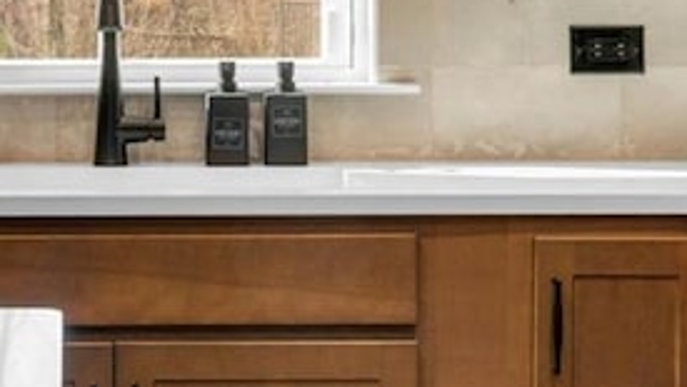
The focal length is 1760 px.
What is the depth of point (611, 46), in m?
3.23
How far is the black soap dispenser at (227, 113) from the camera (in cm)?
314.1
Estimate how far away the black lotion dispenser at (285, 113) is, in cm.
313.9
